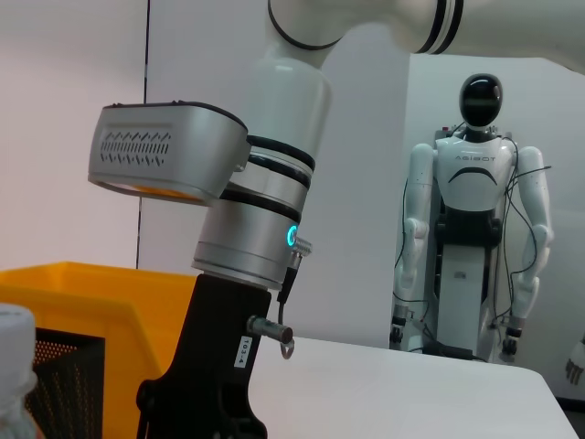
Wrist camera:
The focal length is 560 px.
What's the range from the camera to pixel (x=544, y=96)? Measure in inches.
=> Roughly 92.4 in.
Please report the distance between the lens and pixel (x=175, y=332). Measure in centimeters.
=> Roughly 56.1 cm.
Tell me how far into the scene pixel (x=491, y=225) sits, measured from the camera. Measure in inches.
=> Roughly 87.9 in.
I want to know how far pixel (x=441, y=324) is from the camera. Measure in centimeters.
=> Roughly 238.9 cm.
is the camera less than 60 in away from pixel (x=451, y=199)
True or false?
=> False.
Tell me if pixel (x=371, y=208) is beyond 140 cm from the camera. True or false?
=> False.
